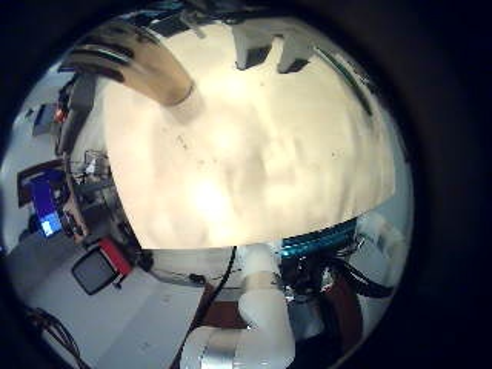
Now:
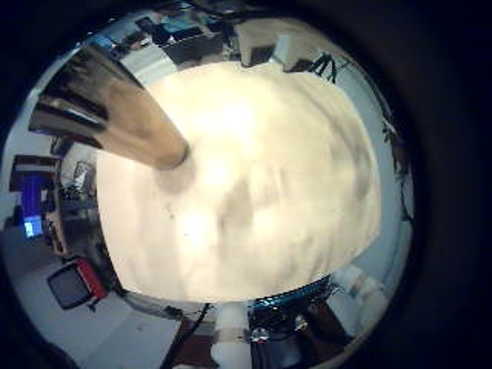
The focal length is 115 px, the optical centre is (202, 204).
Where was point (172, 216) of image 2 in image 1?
[186, 146]
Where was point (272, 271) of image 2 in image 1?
[300, 199]
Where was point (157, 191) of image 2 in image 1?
[168, 127]
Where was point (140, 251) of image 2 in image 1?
[157, 196]
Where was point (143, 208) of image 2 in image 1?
[156, 148]
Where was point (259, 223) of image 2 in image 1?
[277, 141]
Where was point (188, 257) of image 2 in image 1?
[206, 189]
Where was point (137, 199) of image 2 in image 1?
[149, 141]
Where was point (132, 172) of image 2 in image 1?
[142, 120]
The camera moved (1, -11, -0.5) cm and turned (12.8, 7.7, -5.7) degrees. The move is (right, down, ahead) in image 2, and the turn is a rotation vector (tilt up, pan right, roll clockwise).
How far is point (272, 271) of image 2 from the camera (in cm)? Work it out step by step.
Same point in image 1: (300, 199)
Lens distortion: too large to triangulate
Depth: about 23.4 cm
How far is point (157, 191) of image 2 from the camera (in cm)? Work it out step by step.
Same point in image 1: (168, 127)
Lens distortion: too large to triangulate
Depth: about 27.4 cm
